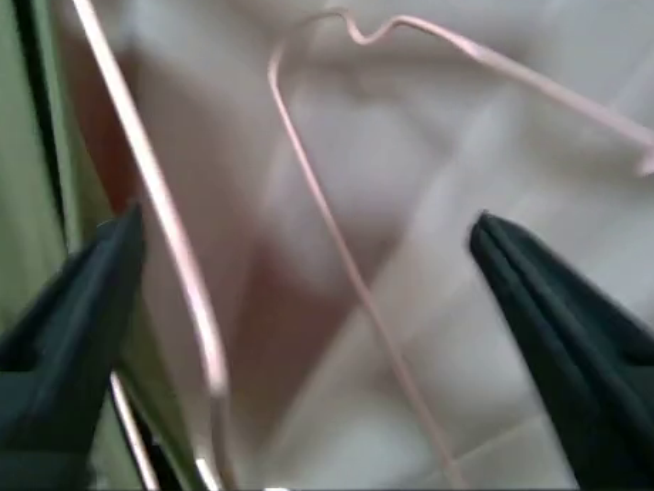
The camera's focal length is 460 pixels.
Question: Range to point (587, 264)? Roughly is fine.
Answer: 14 in

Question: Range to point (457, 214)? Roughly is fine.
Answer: 14 in

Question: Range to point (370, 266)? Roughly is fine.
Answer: 17 in

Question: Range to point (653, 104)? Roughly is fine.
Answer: 11 in

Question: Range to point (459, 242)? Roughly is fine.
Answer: 15 in

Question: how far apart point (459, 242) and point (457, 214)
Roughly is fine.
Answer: 1 in

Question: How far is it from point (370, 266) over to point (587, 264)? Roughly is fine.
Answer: 7 in

